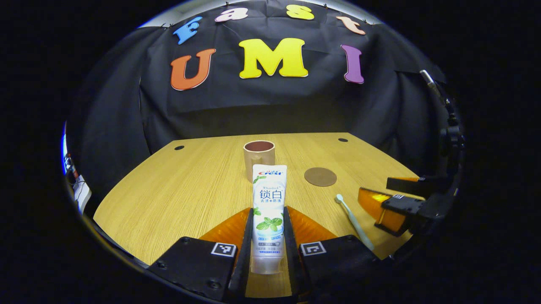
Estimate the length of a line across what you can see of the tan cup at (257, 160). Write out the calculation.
Real size: about 6.8 cm
Opposite edges: (245, 162), (274, 158)
Apparent size = sqrt((274 - 245)^2 + (162 - 158)^2) = 29 px
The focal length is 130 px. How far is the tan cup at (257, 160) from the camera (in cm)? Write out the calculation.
Depth = focal length * real size / apparent size = 130 * 6.8 / 29 = 30.5 cm
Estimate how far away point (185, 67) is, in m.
0.479
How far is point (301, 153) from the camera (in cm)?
45.9
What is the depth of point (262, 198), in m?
0.128
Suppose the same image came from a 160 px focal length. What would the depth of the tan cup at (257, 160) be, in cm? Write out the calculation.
Depth = focal length * real size / apparent size = 160 * 6.8 / 29 = 37.5 cm
